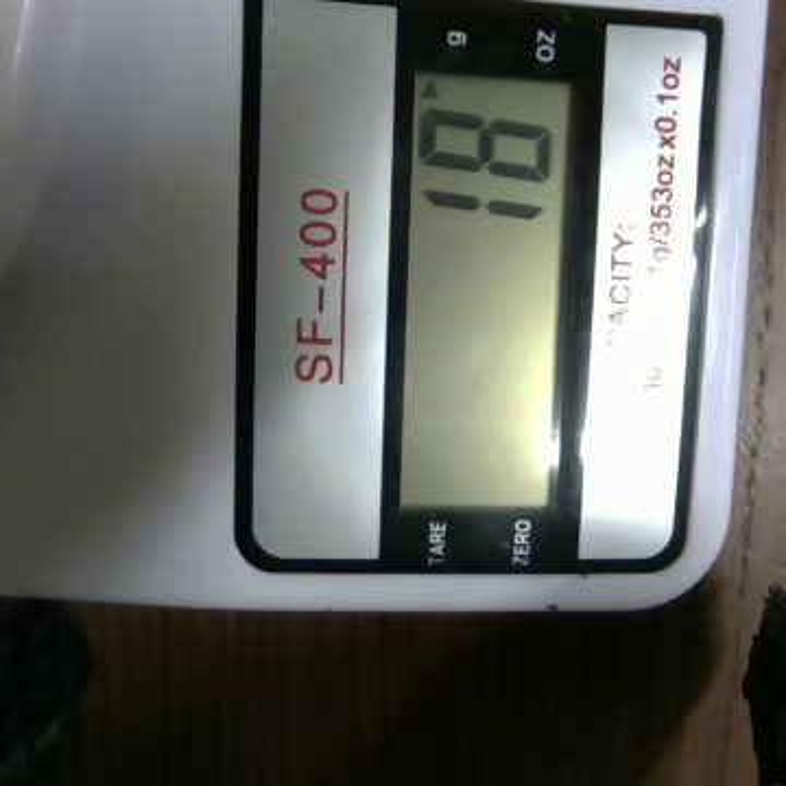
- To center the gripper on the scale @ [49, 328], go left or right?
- left
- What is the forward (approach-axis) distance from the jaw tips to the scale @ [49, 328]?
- 0.008 meters
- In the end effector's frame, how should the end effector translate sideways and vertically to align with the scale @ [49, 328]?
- left: 0.044 meters, up: 0.042 meters
